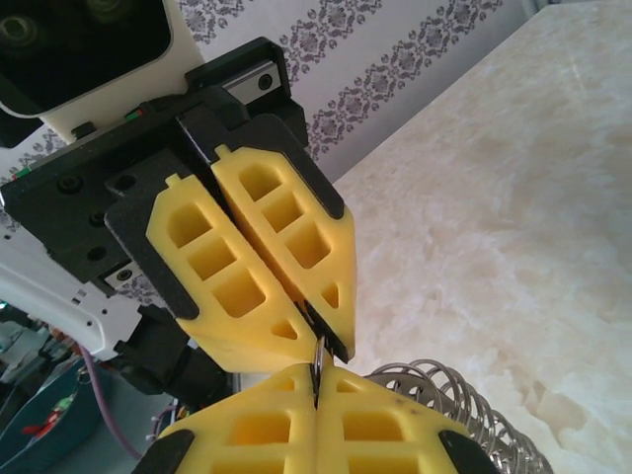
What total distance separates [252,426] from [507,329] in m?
0.302

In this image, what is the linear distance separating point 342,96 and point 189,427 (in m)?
0.690

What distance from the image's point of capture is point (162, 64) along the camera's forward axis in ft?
0.395

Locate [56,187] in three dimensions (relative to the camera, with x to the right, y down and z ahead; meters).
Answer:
(-0.072, -0.015, 0.106)

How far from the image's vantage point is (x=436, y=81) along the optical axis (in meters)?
0.711

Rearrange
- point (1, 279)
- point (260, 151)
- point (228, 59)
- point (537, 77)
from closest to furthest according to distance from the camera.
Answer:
point (260, 151) → point (228, 59) → point (1, 279) → point (537, 77)

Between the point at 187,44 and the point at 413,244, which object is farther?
the point at 413,244

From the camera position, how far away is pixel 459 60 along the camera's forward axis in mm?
702

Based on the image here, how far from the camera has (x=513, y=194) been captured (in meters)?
0.412

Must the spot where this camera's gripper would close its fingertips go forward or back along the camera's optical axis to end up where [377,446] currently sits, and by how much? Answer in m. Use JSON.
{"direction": "back", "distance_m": 0.033}

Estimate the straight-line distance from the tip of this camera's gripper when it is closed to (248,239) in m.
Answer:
0.045

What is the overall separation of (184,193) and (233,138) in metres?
0.021

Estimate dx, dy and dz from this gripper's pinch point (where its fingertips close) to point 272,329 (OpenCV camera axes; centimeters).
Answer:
(-1.2, -1.3, 0.4)

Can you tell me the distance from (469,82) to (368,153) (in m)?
0.198

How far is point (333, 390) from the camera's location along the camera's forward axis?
0.257 ft

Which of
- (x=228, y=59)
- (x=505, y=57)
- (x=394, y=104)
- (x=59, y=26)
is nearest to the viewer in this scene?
(x=59, y=26)

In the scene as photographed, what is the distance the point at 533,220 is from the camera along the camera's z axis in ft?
1.222

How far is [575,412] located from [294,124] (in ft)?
0.847

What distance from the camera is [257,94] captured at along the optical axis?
0.142 m

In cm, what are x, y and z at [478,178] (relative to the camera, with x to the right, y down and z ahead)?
(19.5, -7.6, 46.5)

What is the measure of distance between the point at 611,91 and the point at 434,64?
337 millimetres

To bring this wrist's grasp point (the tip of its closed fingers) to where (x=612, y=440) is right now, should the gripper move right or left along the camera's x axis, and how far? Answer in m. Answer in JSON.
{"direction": "right", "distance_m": 0.178}

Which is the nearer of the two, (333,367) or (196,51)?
(333,367)

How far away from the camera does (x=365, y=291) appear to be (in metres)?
0.459

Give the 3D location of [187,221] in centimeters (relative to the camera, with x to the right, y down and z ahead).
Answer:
(-3.6, -0.5, 10.8)

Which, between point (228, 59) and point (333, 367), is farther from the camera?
point (228, 59)

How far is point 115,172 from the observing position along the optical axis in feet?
0.376
